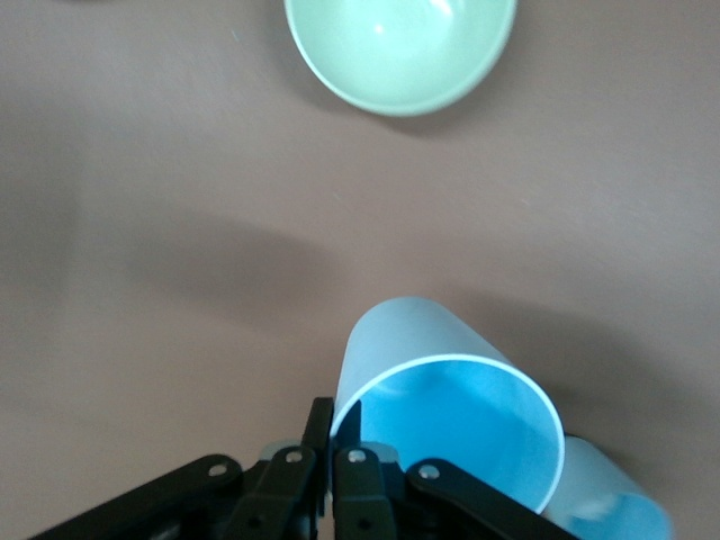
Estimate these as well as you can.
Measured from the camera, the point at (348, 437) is 13.4 cm away.
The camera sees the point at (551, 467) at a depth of 13.7 cm.
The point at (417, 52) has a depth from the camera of 30.0 cm.
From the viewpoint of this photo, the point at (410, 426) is 20.6 cm away.
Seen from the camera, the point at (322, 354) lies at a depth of 36.8 cm.
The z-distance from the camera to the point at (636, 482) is 38.7 cm.
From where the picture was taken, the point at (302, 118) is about 32.4 cm away.
